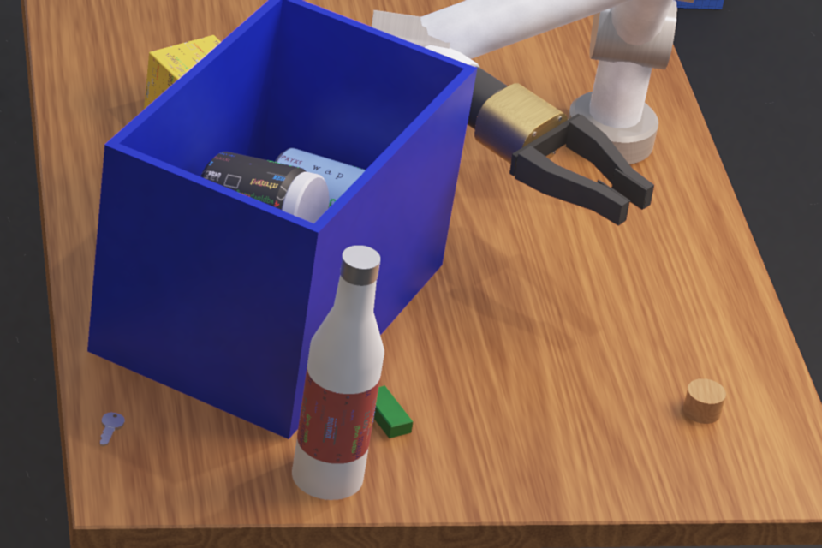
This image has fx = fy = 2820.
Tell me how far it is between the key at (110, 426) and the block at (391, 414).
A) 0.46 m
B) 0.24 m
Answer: B)
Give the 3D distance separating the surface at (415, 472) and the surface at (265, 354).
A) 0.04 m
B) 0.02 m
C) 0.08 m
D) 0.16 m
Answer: D)
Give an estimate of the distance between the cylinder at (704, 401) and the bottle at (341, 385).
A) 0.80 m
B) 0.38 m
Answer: B)
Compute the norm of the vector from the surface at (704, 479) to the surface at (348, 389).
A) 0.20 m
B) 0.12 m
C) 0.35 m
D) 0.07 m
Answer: C)
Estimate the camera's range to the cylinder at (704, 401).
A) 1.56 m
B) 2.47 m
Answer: B)
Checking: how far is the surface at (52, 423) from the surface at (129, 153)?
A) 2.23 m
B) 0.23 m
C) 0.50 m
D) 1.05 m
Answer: D)
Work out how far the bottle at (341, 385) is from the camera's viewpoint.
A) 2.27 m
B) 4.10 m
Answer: A)
